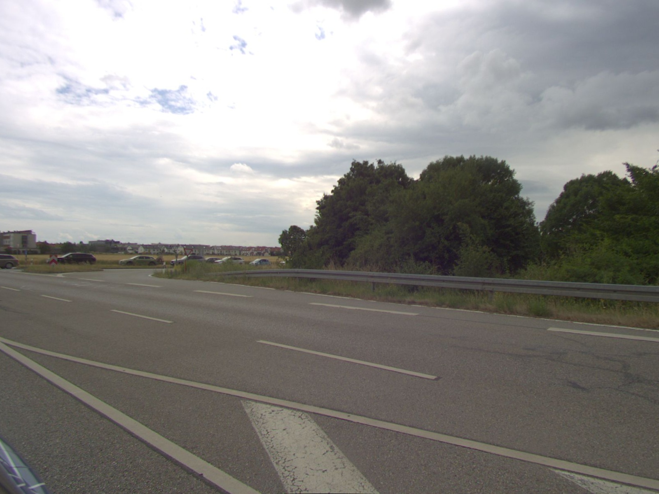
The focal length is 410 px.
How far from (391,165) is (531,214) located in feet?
38.3

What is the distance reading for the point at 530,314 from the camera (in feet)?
29.6

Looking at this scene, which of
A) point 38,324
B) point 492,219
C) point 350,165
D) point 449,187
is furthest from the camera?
point 350,165

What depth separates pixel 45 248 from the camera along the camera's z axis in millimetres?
30548

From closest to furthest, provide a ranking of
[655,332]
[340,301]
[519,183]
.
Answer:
[655,332]
[340,301]
[519,183]

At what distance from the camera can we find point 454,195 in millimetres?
18705

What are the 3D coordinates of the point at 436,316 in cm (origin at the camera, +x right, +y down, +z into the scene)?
(237, 150, 910)

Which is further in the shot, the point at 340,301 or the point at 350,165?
the point at 350,165

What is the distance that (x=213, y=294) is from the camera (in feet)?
48.1

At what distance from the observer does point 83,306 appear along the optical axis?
38.4ft

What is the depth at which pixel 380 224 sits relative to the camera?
900 inches

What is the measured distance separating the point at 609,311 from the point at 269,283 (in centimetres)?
1222

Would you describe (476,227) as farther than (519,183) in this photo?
No

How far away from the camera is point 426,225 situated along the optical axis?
18341mm

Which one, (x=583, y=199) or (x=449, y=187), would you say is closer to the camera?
(x=449, y=187)

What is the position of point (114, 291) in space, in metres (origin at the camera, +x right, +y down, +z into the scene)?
(-8.41, 1.69, 16.11)

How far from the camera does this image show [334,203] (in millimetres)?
31128

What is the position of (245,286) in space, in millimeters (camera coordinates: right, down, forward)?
(-3689, 1674, 18101)

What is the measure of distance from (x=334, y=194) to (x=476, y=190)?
1226 centimetres

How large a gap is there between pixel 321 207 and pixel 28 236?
29671 millimetres

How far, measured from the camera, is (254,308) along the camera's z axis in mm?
10900

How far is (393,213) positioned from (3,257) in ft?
139

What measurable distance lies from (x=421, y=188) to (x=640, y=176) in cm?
936
